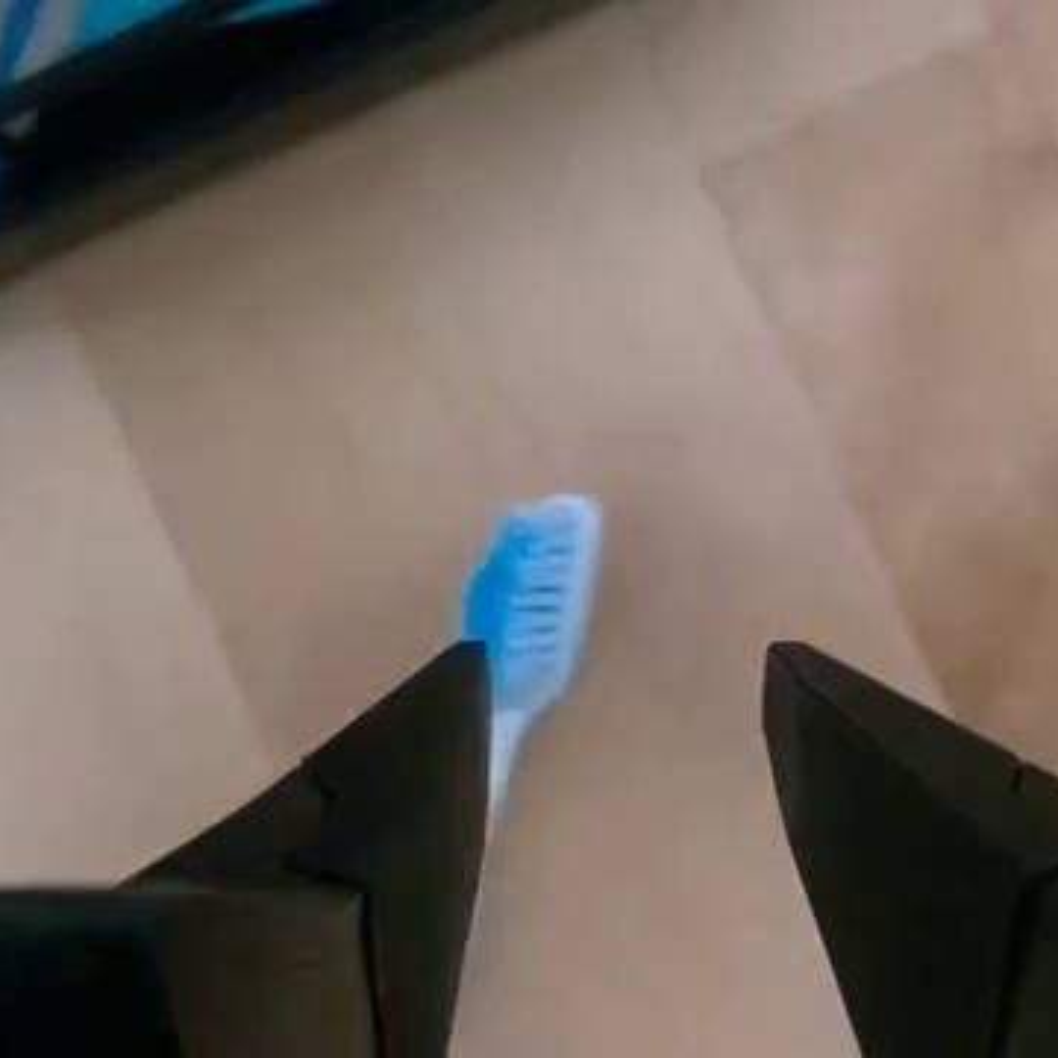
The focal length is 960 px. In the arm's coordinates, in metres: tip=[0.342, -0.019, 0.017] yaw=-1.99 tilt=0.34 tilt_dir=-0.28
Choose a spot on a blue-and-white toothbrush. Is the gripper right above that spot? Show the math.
Blue-and-white toothbrush: at (530, 601)
Going straight down, the gripper lands at: (635, 643)
Error right in the image ≈ -0.014 m
Error up in the image ≈ 0.007 m
Image right, in the arm's axes = (cos(yaw), sin(yaw)) = (cos(-1.99), sin(-1.99)) = (-0.407, -0.913)
Image up, in the arm's axes = (-sin(yaw), cos(yaw)) = (0.913, -0.407)
Move = error right × image right + error up × image up = -0.014 × (-0.407, -0.913) + 0.007 × (0.913, -0.407) = (0.012, 0.010) m
Target = tip + move = (0.342, -0.019) + (0.012, 0.010) = (0.354, -0.009) m
Distance to move = √(0.012² + 0.010²) = 0.016 m
Lined up (within 0.02 m)? 0.016 < 0.02, so yes
